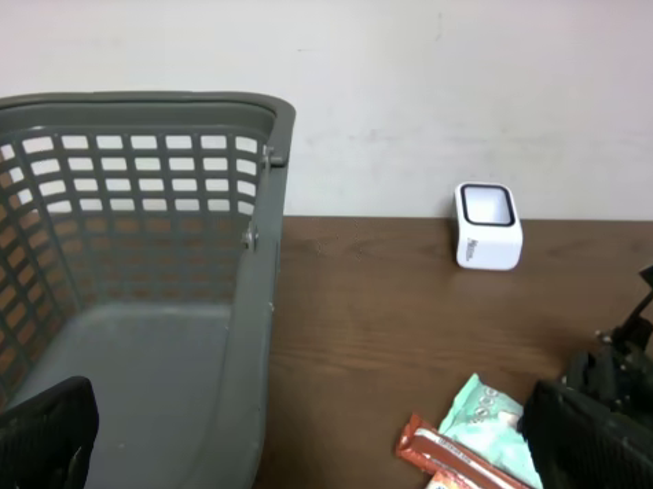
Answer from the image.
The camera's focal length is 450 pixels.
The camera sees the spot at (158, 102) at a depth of 37.5 cm.
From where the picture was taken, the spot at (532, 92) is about 65.3 cm away.
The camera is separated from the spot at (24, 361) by 42.1 cm.
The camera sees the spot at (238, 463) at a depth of 12.8 cm.
